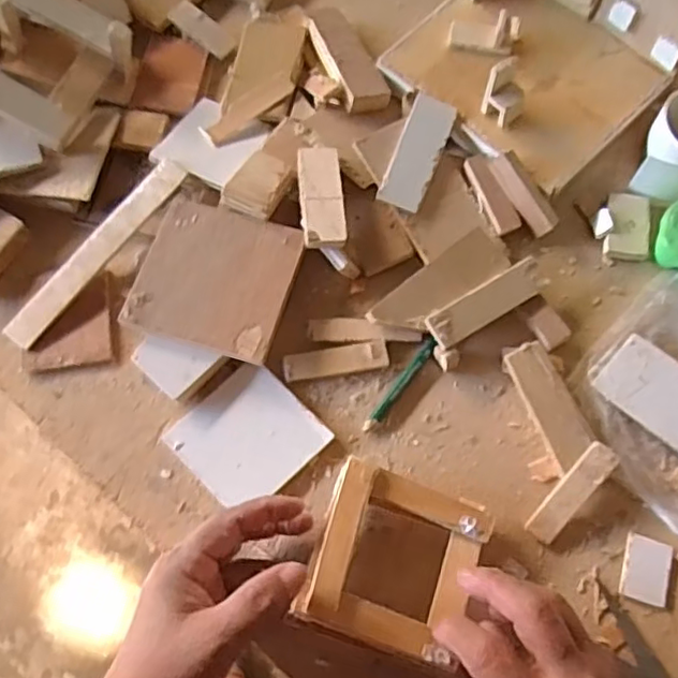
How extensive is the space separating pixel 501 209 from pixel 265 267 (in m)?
0.172

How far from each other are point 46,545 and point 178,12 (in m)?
0.999

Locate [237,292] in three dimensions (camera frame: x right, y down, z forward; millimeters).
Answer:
(-68, -31, 451)

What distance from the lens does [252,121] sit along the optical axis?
0.510 m

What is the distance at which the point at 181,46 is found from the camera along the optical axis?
1.775 ft

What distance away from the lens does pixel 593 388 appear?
44.2 cm

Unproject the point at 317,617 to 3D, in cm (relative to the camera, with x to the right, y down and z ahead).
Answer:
(-1.2, 15.3, 36.3)

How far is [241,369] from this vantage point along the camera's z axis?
1.470ft

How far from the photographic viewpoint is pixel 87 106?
0.506 meters

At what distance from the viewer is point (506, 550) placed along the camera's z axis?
412 millimetres

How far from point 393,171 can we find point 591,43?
195 millimetres

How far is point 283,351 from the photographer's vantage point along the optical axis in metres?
0.459

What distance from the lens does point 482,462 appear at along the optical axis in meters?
0.435

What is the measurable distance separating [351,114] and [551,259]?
183mm

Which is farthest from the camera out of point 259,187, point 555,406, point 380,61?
point 380,61

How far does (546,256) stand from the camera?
0.485 m

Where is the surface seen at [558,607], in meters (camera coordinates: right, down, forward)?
(0.112, 0.137, 0.338)

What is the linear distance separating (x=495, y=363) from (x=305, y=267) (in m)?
0.146

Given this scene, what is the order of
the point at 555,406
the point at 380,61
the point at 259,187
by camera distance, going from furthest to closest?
the point at 380,61
the point at 259,187
the point at 555,406

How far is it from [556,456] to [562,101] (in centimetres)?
26.1

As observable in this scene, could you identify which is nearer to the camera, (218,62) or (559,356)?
(559,356)

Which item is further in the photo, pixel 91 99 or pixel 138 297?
pixel 91 99
